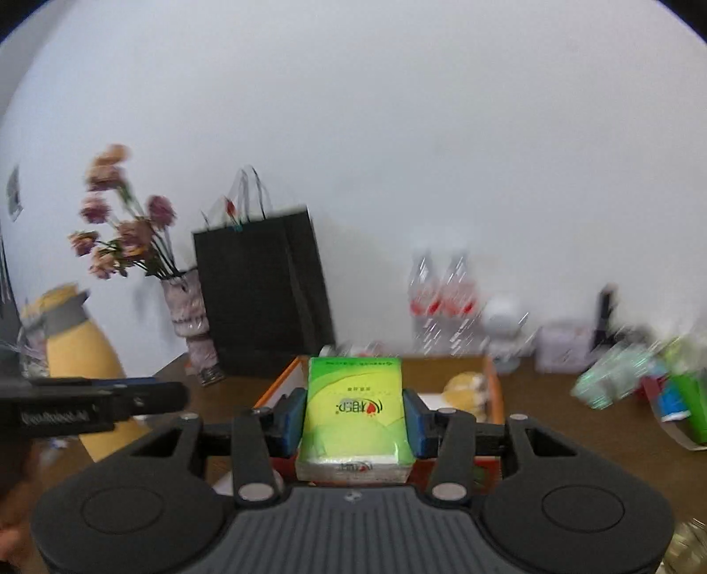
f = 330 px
What's the depth to pixel (483, 408)? I need it in cm.
roughly 41.5 cm

How far does pixel (276, 231) lie from the point of view of this shot? I need it in cm.
roughly 54.9 cm

Does the camera see pixel (309, 262) at a greater distance than pixel (327, 494)? Yes or no?
yes

Could you estimate how far pixel (321, 207) is from the camera? I need it in cm.
roughly 62.9 cm

